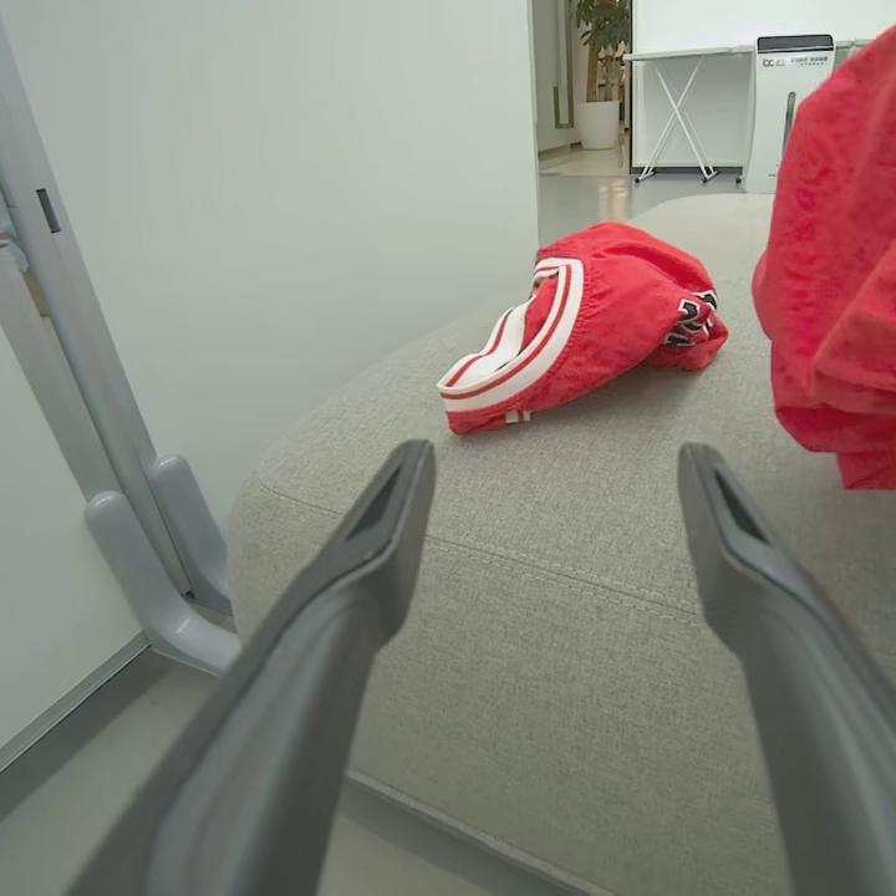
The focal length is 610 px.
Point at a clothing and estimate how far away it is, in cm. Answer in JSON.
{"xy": [617, 312], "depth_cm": 34.7}
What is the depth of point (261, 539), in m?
0.388
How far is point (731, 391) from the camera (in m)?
0.387
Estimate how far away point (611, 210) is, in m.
2.965
